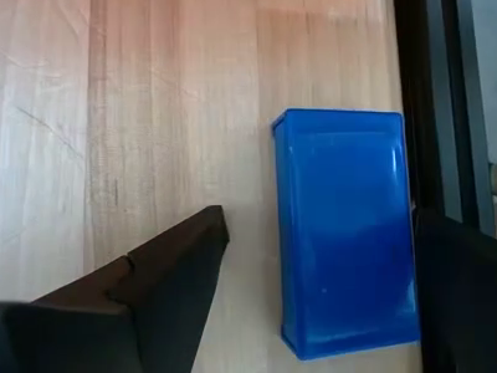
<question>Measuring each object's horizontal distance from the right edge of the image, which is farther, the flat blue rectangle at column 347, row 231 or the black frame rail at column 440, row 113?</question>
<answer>the flat blue rectangle</answer>
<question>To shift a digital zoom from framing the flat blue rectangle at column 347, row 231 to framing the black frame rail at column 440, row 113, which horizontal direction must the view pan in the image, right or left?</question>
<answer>right</answer>
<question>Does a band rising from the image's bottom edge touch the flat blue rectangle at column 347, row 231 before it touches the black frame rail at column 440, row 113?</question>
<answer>yes</answer>
